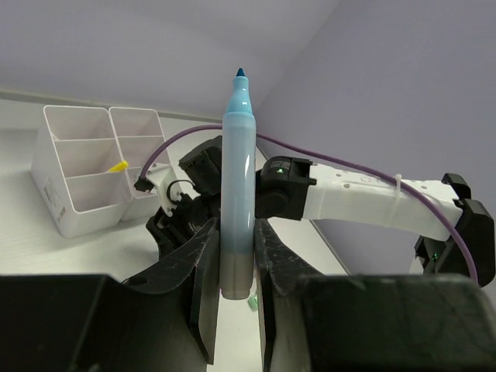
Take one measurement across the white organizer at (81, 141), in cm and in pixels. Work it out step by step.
Real size: about 19.5 cm
Opposite edges: (95, 230), (99, 108)
Apparent size = sqrt((99 - 95)^2 + (230 - 108)^2) = 122 px
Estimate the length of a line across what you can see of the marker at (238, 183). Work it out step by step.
Real size: about 1.4 cm
Opposite edges: (222, 183), (254, 184)
Apparent size = sqrt((254 - 222)^2 + (184 - 183)^2) = 32 px
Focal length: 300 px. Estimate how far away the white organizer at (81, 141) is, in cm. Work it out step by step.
Distance from the camera = focal length * real size / apparent size = 300 * 19.5 / 122 = 48.0 cm
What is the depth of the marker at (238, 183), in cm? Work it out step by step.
Distance from the camera = focal length * real size / apparent size = 300 * 1.4 / 32 = 13.1 cm
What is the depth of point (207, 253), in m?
0.100
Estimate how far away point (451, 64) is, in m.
0.694
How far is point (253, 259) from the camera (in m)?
0.092
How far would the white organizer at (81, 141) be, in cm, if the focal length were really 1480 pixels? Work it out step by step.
Distance from the camera = focal length * real size / apparent size = 1480 * 19.5 / 122 = 236.6 cm
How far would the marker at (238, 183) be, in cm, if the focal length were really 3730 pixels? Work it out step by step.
Distance from the camera = focal length * real size / apparent size = 3730 * 1.4 / 32 = 163.2 cm
